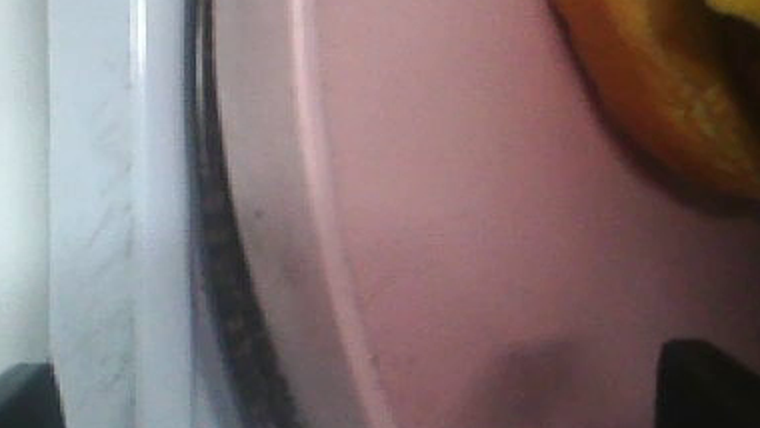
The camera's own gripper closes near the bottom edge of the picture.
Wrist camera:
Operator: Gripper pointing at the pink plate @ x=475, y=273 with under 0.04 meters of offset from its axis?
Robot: yes
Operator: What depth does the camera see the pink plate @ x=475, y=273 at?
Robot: 0.158 meters
